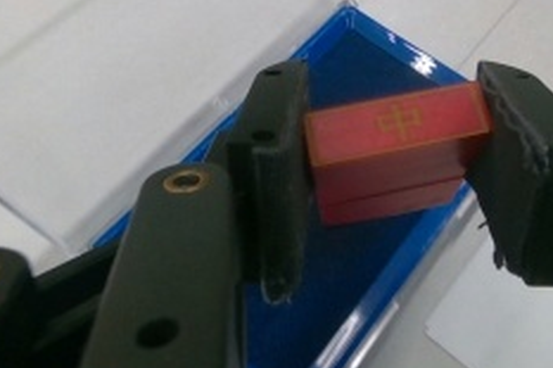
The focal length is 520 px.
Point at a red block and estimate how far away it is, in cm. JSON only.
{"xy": [395, 150], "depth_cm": 9.8}
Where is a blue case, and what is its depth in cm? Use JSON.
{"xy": [352, 278], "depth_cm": 16.0}
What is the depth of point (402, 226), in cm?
16.9
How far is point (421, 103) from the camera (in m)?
0.102
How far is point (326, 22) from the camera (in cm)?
20.0
